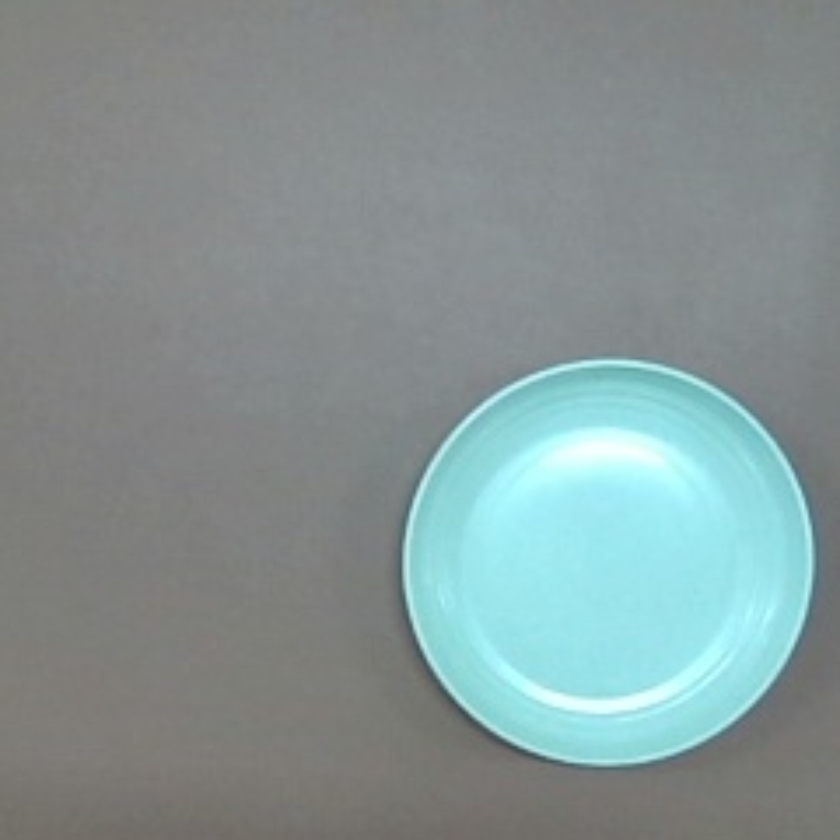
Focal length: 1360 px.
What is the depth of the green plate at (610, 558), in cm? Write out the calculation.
True size: about 19.9 cm
Opposite edges: (400, 565), (813, 565)
Apparent size = 813 - 400 = 413 px
Depth = focal length * true size / apparent size = 1360 * 19.9 / 413 = 65.5 cm
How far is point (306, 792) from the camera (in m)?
0.70
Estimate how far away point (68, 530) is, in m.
0.69
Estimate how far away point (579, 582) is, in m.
0.68
